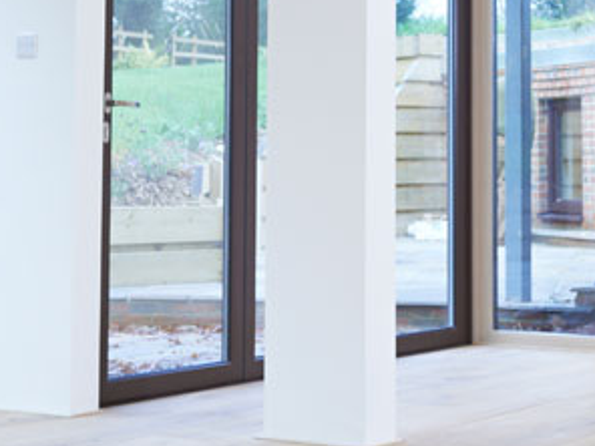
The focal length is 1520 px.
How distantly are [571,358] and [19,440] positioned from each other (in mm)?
2852

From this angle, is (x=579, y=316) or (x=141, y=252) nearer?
(x=141, y=252)

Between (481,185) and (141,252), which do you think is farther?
(481,185)

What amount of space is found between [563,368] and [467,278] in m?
1.02

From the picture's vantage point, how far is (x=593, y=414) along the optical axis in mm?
4955

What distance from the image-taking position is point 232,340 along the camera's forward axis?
18.5ft

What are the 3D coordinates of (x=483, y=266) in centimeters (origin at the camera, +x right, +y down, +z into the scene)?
(86, 20, 709)

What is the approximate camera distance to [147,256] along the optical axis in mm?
5373

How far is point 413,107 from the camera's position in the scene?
22.2 feet

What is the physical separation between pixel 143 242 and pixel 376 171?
1288 mm

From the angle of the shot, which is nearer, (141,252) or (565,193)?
(141,252)

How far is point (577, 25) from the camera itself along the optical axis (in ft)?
22.6

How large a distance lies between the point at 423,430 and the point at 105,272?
1259 mm

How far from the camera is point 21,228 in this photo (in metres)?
5.02

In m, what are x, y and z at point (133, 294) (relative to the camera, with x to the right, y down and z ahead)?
(-0.57, 0.25, 5.34)

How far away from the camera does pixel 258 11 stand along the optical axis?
18.7 ft

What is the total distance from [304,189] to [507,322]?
2921 millimetres

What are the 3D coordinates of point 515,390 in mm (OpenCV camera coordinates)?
(783, 599, 5524)

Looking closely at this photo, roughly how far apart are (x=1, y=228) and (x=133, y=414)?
0.76 m

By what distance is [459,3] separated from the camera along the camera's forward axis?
700cm

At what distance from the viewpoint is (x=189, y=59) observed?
5.46 meters
